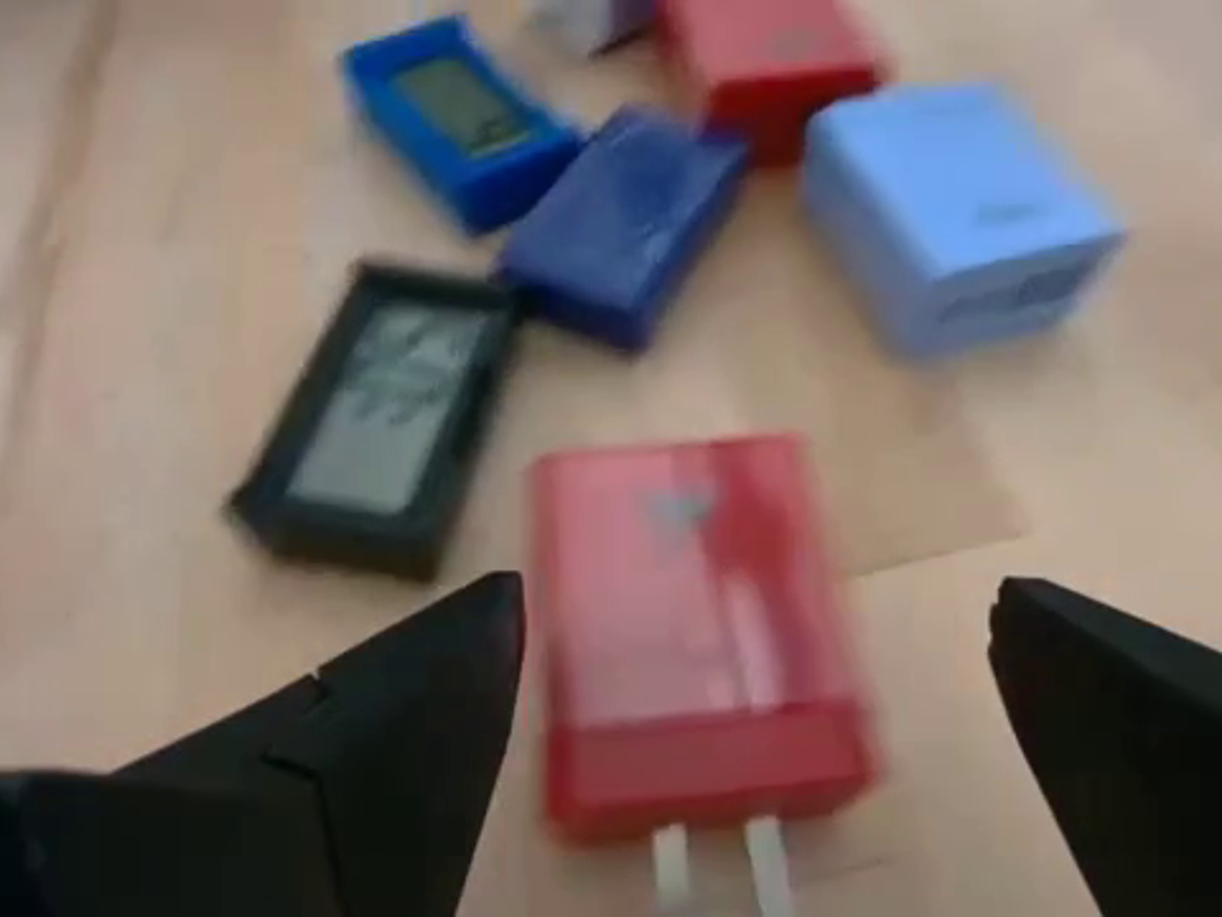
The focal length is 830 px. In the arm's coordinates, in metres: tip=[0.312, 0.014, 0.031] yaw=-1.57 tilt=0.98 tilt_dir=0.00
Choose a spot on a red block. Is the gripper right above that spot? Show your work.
Red block: pixel (706, 729)
Going straight down, the gripper lands at: (747, 645)
Gap right in the image ~ -0.006 m
Gap up in the image ~ -0.012 m
Image right, in the arm's axes = (cos(yaw), sin(yaw)) = (cos(-1.57), sin(-1.57)) = (0.001, -1.000)
Image up, in the arm's axes = (-sin(yaw), cos(yaw)) = (1.000, 0.001)
Move = gap right * image right + gap up * image up = -0.006 * (0.001, -1.000) + (-0.012) * (1.000, 0.001) = (-0.012, 0.006) m
New position = tip + move = (0.312, 0.014) + (-0.012, 0.006) = (0.300, 0.020) m
Length of the move = sqrt((-0.012)**2 + 0.006**2) = 0.013 m
Lined up (within 0.02 m)? 0.013 < 0.02, so yes
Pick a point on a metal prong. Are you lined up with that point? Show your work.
Metal prong: pixel (762, 831)
Going straight down, the gripper lands at: (747, 645)
Gap right in the image ~ 0.003 m
Gap up in the image ~ -0.020 m
Image right, in the arm's axes = (cos(yaw), sin(yaw)) = (cos(-1.57), sin(-1.57)) = (0.001, -1.000)
Image up, in the arm's axes = (-sin(yaw), cos(yaw)) = (1.000, 0.001)
Move = gap right * image right + gap up * image up = 0.003 * (0.001, -1.000) + (-0.020) * (1.000, 0.001) = (-0.020, -0.003) m
New position = tip + move = (0.312, 0.014) + (-0.020, -0.003) = (0.292, 0.011) m
Length of the move = sqrt((-0.020)**2 + (-0.003)**2) = 0.02022 m
Lined up (within 0.02 m)? 0.02022 >= 0.02, so no
